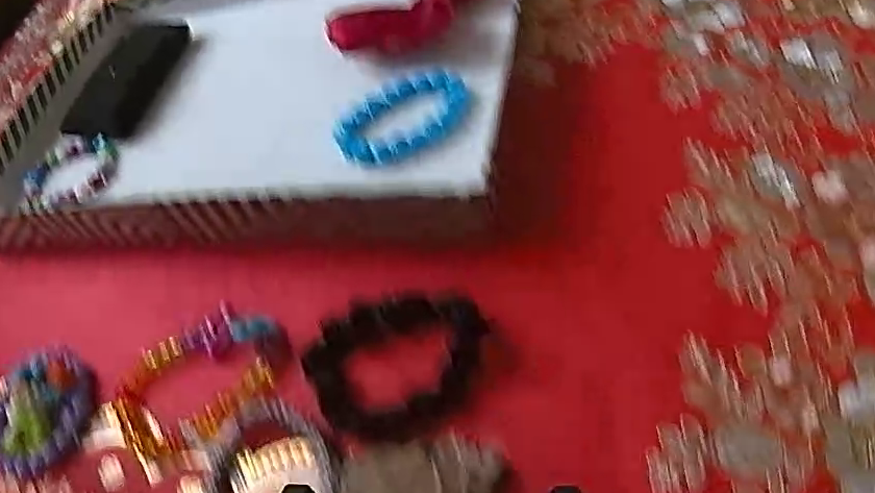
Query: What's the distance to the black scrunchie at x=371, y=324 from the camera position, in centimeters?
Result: 24.8 centimeters
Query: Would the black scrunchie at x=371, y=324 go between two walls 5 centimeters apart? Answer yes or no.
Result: no
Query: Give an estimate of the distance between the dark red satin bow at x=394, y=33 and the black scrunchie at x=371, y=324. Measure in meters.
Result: 0.174 meters
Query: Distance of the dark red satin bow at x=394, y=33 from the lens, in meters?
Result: 0.318 meters
